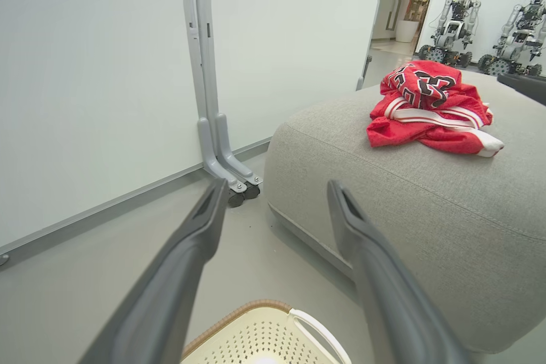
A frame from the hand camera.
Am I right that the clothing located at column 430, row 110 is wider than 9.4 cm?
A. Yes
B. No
A
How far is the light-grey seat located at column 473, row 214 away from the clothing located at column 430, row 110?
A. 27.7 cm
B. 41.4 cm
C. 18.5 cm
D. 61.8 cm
C
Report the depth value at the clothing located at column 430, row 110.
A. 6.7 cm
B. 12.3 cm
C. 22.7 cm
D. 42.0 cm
D
